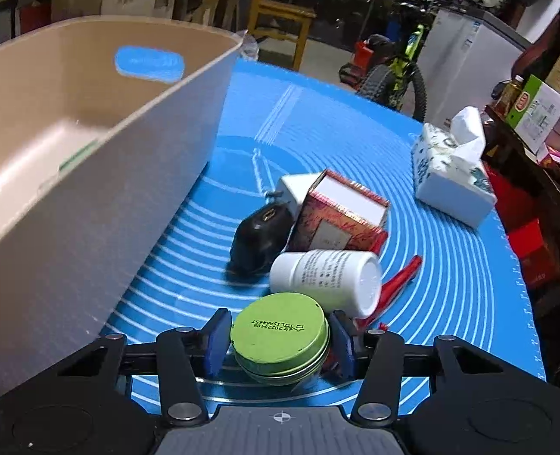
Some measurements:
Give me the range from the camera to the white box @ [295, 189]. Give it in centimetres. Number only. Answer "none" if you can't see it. 26
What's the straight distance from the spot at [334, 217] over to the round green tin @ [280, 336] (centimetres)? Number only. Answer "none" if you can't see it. 10
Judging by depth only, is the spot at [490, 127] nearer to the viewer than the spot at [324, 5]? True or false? True.
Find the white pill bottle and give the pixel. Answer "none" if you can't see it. [327, 278]
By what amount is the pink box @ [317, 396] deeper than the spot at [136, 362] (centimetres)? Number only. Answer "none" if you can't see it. none
